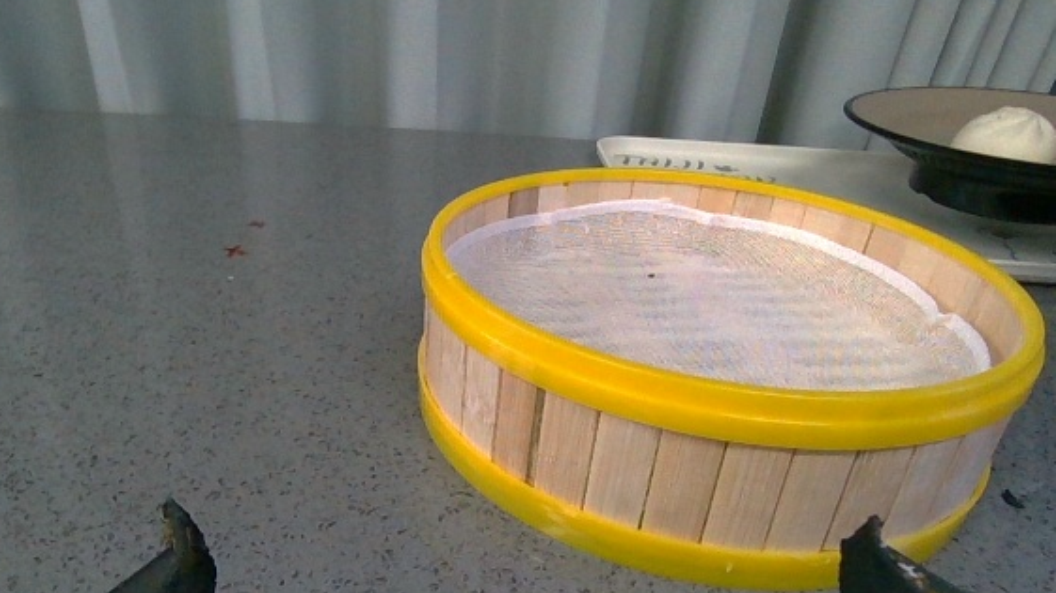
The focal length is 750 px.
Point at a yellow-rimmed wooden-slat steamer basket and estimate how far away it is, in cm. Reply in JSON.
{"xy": [686, 477], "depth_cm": 20.6}
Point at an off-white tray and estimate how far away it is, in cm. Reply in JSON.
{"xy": [874, 179], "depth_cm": 65.1}
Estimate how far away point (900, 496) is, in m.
0.211
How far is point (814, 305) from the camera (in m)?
0.330
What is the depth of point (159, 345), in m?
0.335
